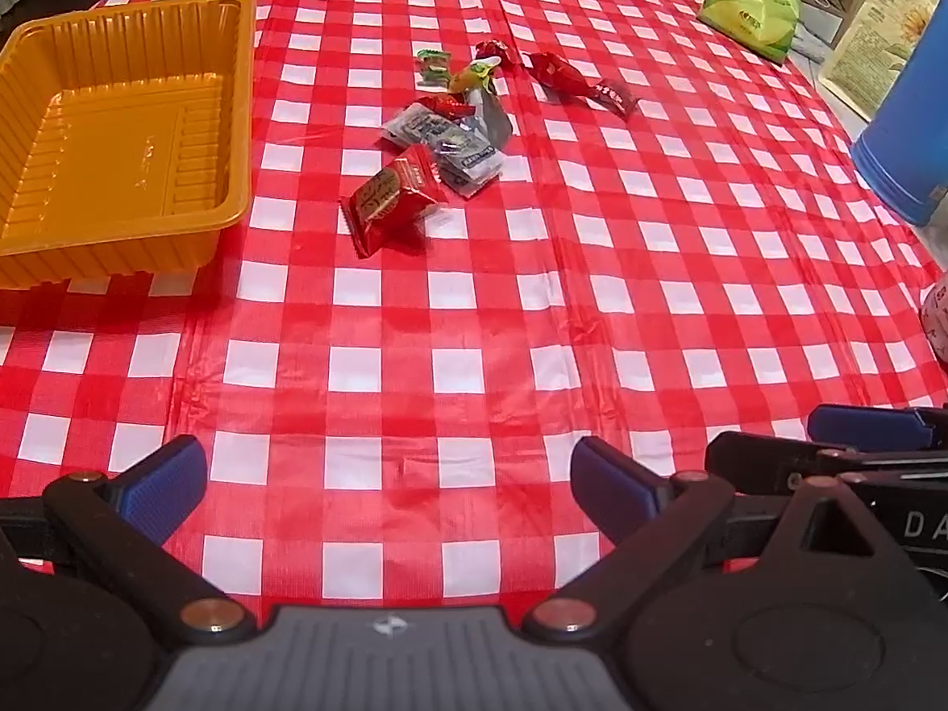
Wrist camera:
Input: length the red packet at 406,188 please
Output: 0.067 m
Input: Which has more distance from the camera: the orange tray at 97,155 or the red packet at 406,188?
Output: the orange tray
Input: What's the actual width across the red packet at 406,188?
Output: 0.037 m
